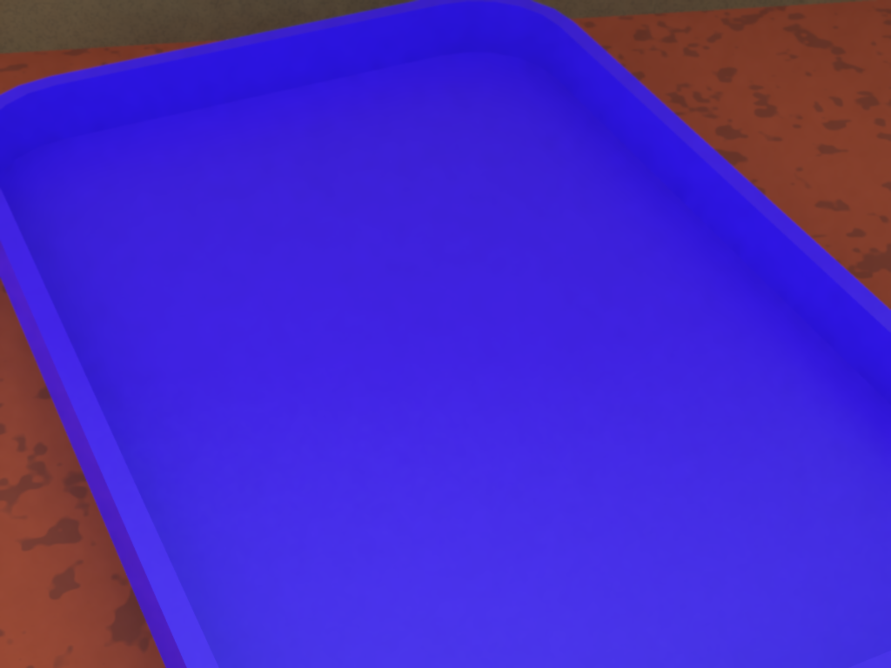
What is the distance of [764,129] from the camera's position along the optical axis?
377 mm

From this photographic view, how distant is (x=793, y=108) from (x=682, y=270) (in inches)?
3.12

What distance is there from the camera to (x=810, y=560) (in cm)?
26.6

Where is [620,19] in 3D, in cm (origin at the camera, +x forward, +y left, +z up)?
(41.8, -4.7, 8.4)

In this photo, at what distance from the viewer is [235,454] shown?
28.3 cm

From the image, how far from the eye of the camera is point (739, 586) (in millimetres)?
261

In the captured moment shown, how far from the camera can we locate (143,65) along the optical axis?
1.183ft

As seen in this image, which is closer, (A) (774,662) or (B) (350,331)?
(A) (774,662)

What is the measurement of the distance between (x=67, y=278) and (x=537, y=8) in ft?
0.449

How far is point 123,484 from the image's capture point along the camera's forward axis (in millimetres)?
257

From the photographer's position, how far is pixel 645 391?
0.298 m

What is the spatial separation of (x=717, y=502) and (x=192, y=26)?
0.657 feet

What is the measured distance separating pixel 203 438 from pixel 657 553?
84mm

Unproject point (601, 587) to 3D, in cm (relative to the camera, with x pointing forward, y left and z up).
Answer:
(26.0, -2.6, -4.2)

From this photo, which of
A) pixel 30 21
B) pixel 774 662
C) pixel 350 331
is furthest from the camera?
pixel 30 21

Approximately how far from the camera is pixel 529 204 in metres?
0.345

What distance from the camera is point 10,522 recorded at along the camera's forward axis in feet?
0.896

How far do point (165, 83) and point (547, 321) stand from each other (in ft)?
0.374

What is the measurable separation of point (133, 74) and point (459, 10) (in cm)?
8.3

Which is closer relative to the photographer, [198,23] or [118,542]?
[118,542]

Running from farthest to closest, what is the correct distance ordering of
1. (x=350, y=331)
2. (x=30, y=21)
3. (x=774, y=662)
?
(x=30, y=21), (x=350, y=331), (x=774, y=662)

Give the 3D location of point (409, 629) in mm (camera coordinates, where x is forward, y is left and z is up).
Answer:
(253, 6, -47)

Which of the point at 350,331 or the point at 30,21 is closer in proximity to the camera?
the point at 350,331
